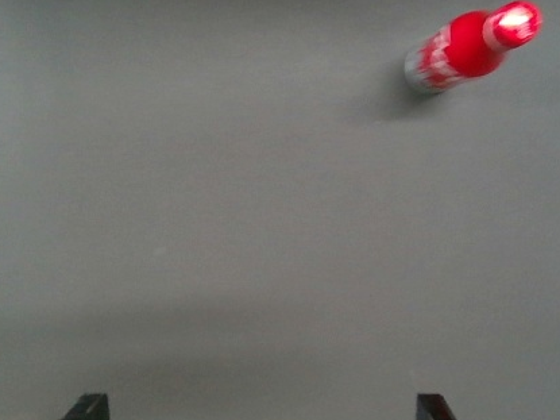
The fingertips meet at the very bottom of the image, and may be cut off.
left-right and up-down from the gripper axis to the bottle near (474, 46) = right by 14.8 cm, up by 15.7 cm
the bottle near (474, 46) depth = 39.2 cm
